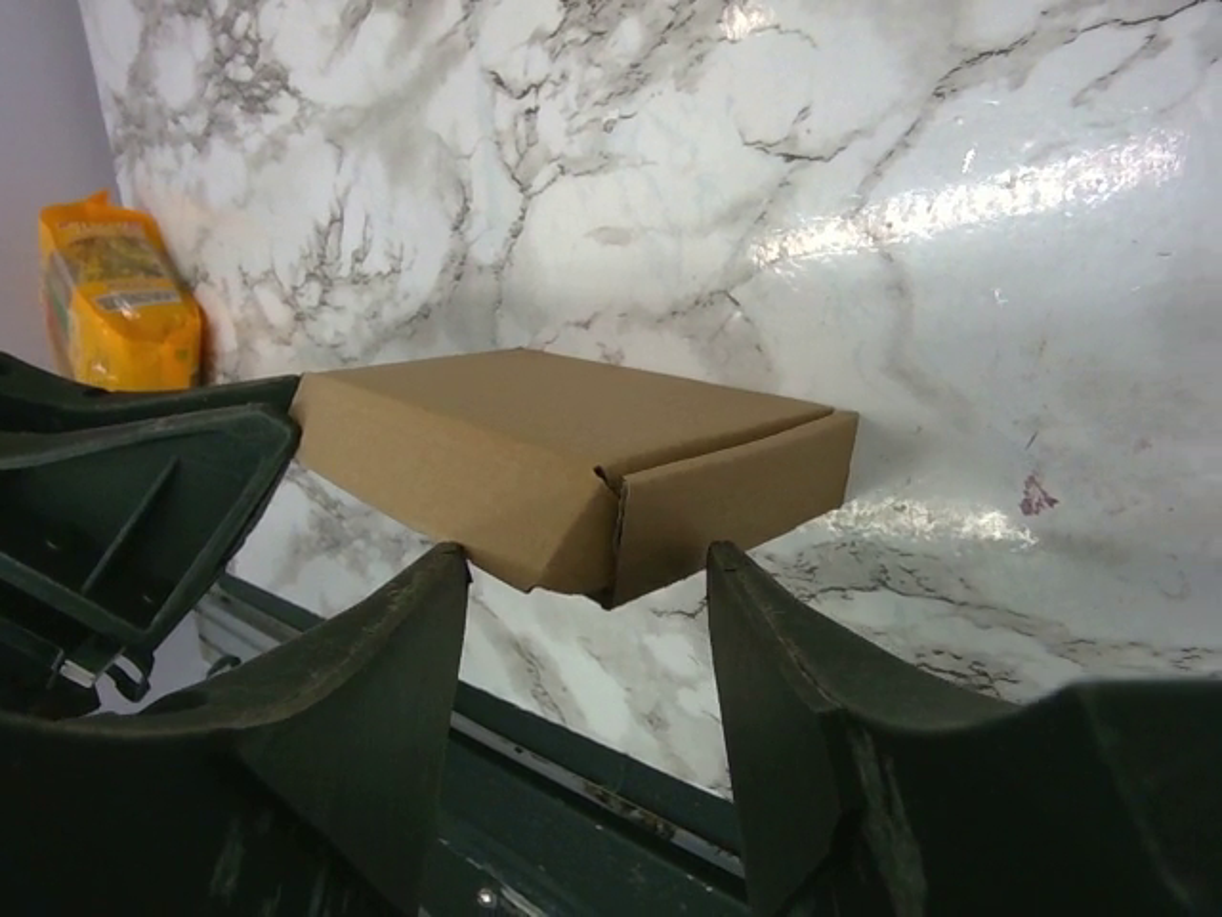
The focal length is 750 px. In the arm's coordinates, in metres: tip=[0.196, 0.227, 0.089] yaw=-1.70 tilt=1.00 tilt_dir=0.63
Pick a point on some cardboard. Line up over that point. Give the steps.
Cardboard: at (583, 478)
Spot straight below the gripper: (585, 561)
Gap right in the picture: about 0.008 m
Gap up in the picture: about 0.020 m
Picture right, in the arm's axes = (cos(yaw), sin(yaw)) = (cos(-1.70), sin(-1.70)) = (-0.129, -0.992)
Picture up, in the arm's axes = (-sin(yaw), cos(yaw)) = (0.992, -0.129)
Move = gap right * picture right + gap up * picture up = 0.008 * (-0.129, -0.992) + 0.020 * (0.992, -0.129) = (0.019, -0.011) m
New position = tip + move = (0.196, 0.227) + (0.019, -0.011) = (0.215, 0.216) m
Length of the move = sqrt(0.019^2 + (-0.011)^2) = 0.022 m
Lined up already (within 0.02 m)? 0.022 >= 0.02, so no
